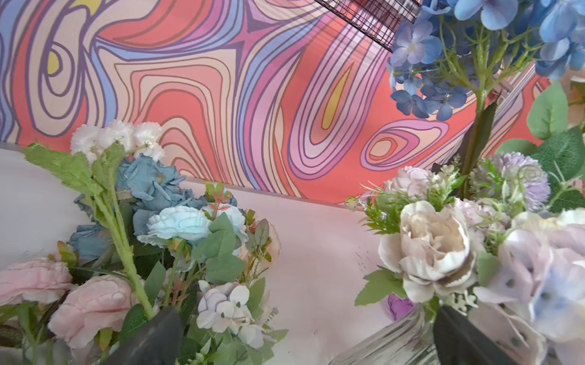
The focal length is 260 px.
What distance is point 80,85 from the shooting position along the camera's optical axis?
1.432 feet

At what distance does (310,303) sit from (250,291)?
19.1 centimetres

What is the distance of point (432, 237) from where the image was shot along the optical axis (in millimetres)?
161

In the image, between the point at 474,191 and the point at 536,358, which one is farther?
the point at 474,191

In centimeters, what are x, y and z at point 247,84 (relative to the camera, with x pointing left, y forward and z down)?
(8.5, 51.2, -18.0)

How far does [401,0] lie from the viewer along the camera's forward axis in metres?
0.453

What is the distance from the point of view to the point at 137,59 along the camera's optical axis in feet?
1.442

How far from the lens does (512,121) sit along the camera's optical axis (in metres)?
0.673

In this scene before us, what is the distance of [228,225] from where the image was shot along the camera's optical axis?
1.015 ft

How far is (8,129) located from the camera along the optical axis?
0.442 meters

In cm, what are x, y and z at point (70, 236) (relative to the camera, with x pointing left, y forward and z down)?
(28.8, 35.9, 6.6)

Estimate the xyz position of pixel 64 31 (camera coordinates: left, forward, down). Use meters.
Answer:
(0.332, 0.395, -0.207)

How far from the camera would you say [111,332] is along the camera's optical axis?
9.28 inches

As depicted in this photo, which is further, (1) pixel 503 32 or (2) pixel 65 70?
(2) pixel 65 70

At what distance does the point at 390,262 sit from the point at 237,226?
0.744 feet

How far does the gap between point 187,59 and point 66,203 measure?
10.86 inches

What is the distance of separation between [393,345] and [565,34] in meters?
0.285

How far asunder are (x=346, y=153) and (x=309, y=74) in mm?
226

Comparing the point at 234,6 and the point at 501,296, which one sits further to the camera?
the point at 234,6

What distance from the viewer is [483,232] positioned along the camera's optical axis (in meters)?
0.159

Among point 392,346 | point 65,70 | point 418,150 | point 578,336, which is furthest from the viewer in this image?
point 418,150

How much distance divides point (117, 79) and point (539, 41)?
0.547 m

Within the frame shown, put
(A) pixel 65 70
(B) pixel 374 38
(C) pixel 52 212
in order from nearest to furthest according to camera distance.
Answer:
(C) pixel 52 212 < (A) pixel 65 70 < (B) pixel 374 38
